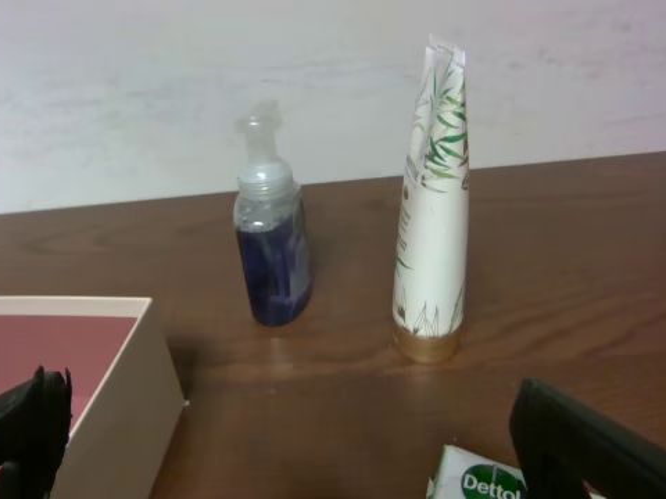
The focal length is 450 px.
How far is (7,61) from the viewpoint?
0.479 m

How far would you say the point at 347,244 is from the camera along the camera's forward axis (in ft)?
1.551

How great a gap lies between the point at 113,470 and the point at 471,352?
245 mm

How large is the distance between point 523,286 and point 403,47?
29.8 centimetres

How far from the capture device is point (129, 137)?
53.9 cm

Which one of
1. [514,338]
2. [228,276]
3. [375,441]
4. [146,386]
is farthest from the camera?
[228,276]

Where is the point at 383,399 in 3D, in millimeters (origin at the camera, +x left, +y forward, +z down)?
(-33, 304, 100)

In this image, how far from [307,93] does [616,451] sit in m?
0.516

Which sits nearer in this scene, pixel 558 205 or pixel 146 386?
pixel 146 386

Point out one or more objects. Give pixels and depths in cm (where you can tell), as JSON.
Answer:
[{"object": "white lotion tube", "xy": [432, 221], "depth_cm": 27.2}, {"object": "small green-and-white Dettol packet", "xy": [490, 481]}]

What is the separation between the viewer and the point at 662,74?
56.9 cm

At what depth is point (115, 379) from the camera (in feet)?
0.707

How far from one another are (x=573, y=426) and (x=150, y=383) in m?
0.228

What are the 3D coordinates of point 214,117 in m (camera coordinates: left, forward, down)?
(0.145, 0.536, -0.162)

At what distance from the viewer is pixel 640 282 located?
39.9cm

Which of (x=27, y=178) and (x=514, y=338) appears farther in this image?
(x=27, y=178)

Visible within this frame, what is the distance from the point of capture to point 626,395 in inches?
11.81

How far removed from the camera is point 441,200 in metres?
0.264
